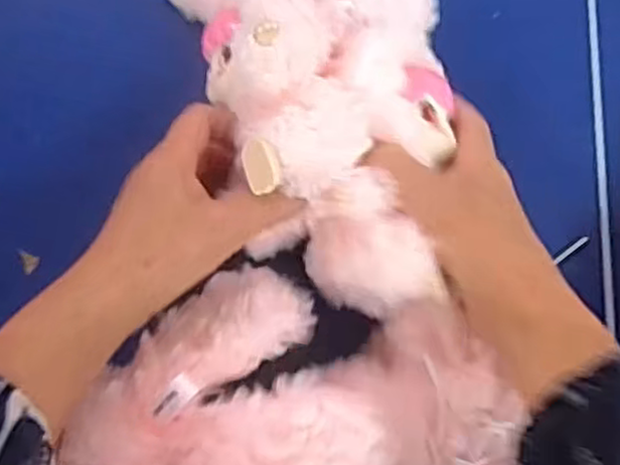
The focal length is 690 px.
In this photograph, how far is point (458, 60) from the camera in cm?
45.7

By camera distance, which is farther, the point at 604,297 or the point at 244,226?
the point at 604,297

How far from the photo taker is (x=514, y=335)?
1.048 feet

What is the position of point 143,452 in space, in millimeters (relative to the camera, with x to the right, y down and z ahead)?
(-72, 91, 302)

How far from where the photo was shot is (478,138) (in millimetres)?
385

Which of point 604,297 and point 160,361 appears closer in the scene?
point 160,361

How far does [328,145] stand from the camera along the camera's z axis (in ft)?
1.059

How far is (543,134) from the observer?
456mm

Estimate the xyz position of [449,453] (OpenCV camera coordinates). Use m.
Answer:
(0.060, 0.097, 0.350)

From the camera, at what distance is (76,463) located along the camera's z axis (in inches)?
11.60

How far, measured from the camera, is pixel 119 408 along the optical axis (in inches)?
12.26

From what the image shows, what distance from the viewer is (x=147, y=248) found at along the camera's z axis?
302 mm

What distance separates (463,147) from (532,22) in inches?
5.75

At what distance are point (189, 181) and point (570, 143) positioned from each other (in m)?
0.252

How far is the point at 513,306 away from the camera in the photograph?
0.321 metres

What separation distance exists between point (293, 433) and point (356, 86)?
0.165 m

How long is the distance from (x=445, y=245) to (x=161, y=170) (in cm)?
13.6

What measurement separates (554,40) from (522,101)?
0.049 m

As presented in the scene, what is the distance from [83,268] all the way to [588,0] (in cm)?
37.5

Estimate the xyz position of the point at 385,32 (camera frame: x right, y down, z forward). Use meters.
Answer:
(0.040, -0.109, 0.379)
